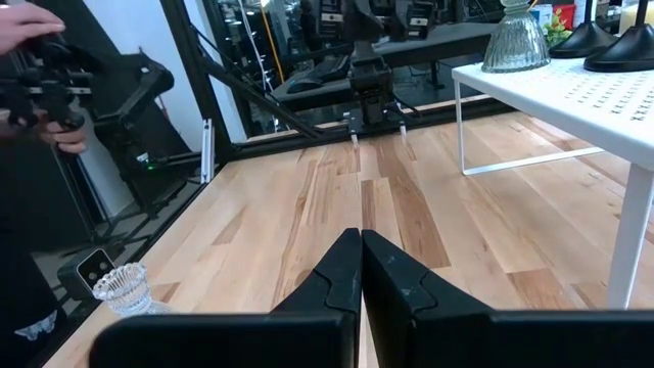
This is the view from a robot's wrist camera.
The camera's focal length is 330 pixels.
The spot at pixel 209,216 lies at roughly 22 inches from the camera.
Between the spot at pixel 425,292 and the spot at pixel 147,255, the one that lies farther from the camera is the spot at pixel 147,255.
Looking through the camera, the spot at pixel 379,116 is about 29 inches away.
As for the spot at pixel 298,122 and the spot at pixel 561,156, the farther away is the spot at pixel 298,122.
